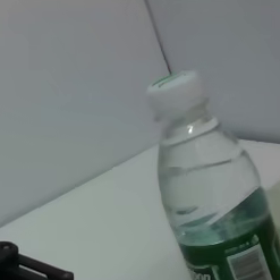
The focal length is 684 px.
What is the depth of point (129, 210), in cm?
75.9
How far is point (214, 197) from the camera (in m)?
0.39
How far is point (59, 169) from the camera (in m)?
0.90
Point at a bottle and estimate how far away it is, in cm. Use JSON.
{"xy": [228, 240], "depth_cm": 39.7}
